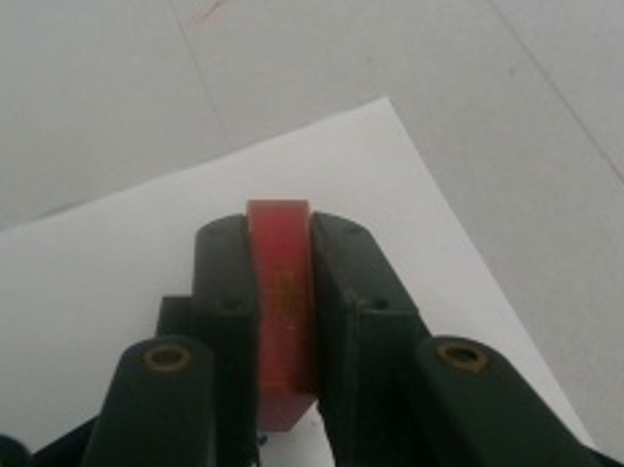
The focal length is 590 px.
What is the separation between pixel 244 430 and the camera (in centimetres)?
7.9

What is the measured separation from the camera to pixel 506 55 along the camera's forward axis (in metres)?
0.179

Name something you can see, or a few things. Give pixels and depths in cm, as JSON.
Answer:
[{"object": "red block", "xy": [282, 300], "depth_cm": 9.5}]

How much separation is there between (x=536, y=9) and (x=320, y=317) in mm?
141

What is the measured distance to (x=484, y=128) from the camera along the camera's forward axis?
0.168 metres

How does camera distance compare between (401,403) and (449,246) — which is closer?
(401,403)

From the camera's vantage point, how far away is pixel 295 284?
97mm

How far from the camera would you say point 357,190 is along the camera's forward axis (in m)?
0.157

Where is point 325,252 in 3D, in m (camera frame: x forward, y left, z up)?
(0.093, -0.002, -0.003)

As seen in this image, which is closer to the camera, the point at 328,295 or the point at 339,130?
the point at 328,295

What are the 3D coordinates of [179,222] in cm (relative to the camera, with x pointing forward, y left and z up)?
(14.9, 3.4, 0.3)

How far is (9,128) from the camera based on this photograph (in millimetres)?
158

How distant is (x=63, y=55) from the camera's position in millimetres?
170

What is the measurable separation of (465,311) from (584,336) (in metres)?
0.027

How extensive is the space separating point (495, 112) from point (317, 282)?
0.100 m

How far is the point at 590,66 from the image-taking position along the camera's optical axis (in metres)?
0.179

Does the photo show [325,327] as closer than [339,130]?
Yes

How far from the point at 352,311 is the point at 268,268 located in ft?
0.082
